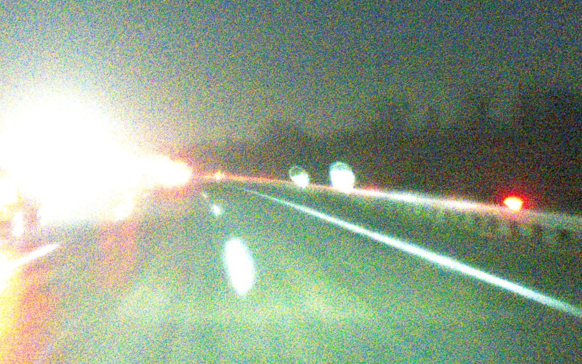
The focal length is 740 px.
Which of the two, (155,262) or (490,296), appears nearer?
(490,296)

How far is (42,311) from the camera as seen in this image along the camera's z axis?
8.27 meters

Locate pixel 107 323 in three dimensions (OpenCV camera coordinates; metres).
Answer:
(-1.91, 1.40, 7.66)

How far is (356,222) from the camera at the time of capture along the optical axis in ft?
72.7

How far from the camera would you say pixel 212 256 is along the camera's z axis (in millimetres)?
13727

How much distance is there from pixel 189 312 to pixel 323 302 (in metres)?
1.71

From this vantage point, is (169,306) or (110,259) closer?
(169,306)

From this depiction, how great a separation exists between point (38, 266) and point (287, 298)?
16.0 feet

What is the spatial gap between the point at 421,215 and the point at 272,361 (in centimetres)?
2218

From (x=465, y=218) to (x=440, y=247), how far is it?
8.76 metres

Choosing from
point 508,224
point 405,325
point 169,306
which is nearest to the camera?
point 405,325

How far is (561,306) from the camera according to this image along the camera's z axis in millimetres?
9083

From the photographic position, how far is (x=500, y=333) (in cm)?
738

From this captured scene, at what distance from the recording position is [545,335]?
24.3ft

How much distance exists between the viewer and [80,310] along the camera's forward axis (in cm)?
823

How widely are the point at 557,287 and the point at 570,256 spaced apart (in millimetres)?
5049

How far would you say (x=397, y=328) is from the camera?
25.0 ft

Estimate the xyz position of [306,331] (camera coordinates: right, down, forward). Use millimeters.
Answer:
(145, 1402, 7339)

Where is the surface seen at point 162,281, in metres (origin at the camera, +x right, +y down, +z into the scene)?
(-1.84, 1.36, 10.59)

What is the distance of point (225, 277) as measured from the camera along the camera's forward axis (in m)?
11.0

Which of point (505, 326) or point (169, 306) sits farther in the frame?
point (169, 306)

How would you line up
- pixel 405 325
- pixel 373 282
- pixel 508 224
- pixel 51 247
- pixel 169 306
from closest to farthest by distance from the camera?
pixel 405 325, pixel 169 306, pixel 373 282, pixel 51 247, pixel 508 224

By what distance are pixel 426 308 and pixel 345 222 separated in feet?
49.1
